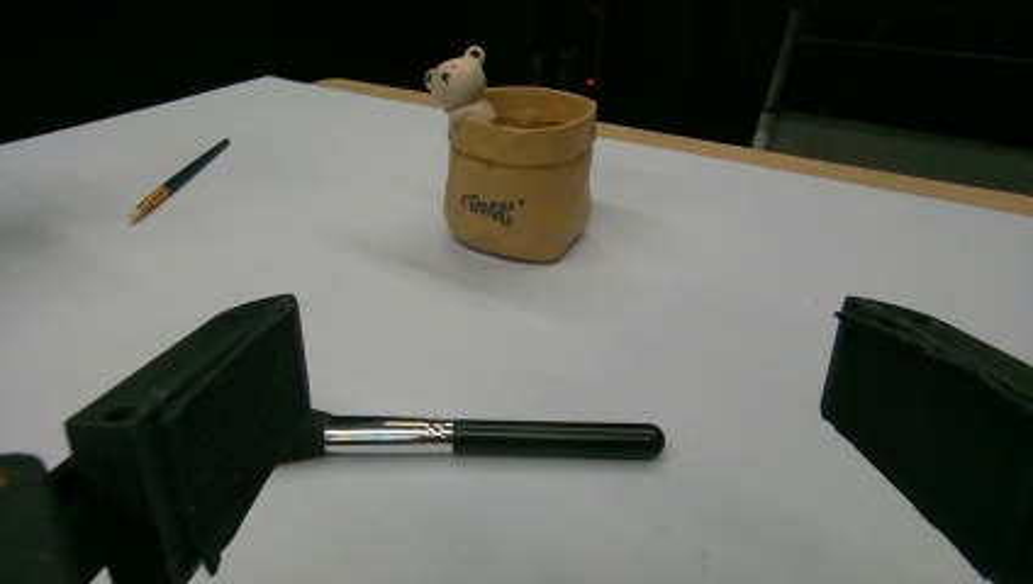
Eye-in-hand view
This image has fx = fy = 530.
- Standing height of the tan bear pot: 3.0 in
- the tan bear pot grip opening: 2.9 in
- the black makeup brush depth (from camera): 7.3 in
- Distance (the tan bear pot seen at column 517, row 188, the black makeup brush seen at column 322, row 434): 5.8 in
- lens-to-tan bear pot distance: 10.4 in
